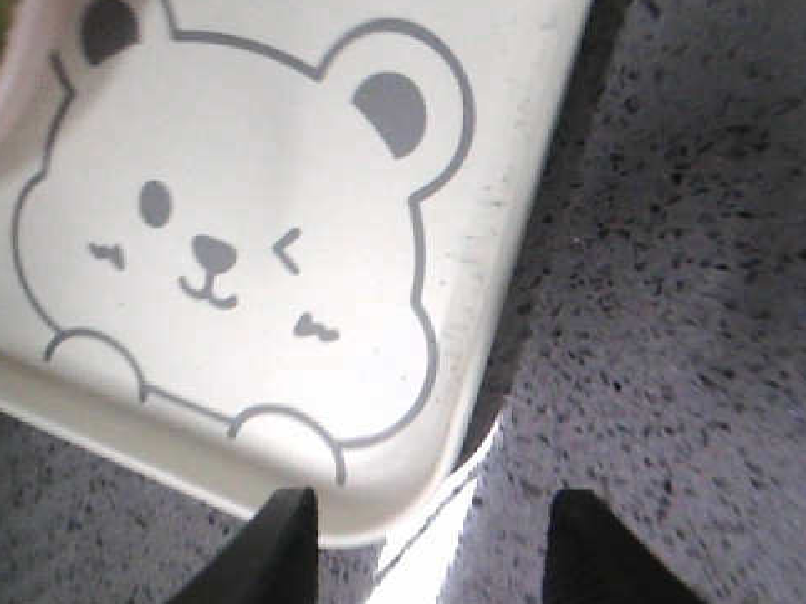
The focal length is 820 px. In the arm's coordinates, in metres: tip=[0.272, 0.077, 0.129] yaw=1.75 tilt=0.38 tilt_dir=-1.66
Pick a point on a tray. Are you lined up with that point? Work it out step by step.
Tray: pixel (226, 261)
Going straight down, the gripper lands at: (526, 426)
Error right in the picture ≈ -0.072 m
Error up in the picture ≈ 0.028 m
Picture right, in the arm's axes = (cos(yaw), sin(yaw)) = (cos(1.75), sin(1.75)) = (-0.178, 0.984)
Picture up, in the arm's axes = (-sin(yaw), cos(yaw)) = (-0.984, -0.178)
Move = error right × picture right + error up × picture up = -0.072 × (-0.178, 0.984) + 0.028 × (-0.984, -0.178) = (-0.015, -0.076) m
New position = tip + move = (0.272, 0.077) + (-0.015, -0.076) = (0.257, 0.001) m
Distance to move = √((-0.015)² + (-0.076)²) = 0.077 m
Lined up (within 0.02 m)? 0.077 ≥ 0.02, so no
